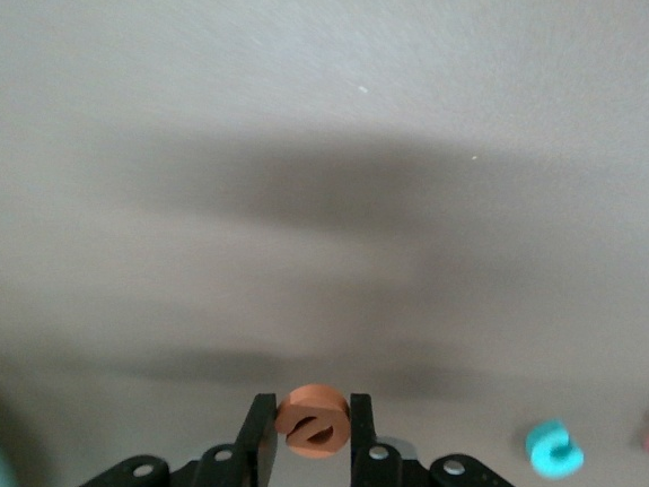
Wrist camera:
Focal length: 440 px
what is distance between pixel <61, 45> and pixel <120, 451>
In cm, please. Answer: 17.7 centimetres.
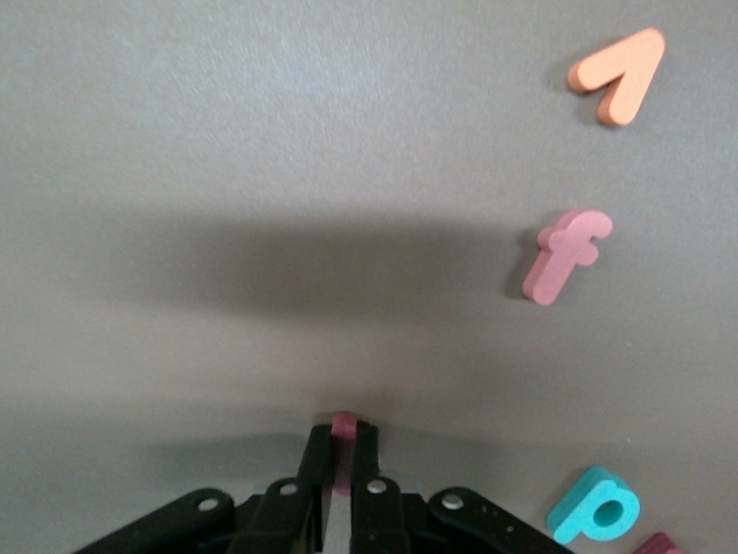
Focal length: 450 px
what is distance between pixel <301, 136> and pixel <89, 102>
In cm, please. Answer: 5.9 centimetres.
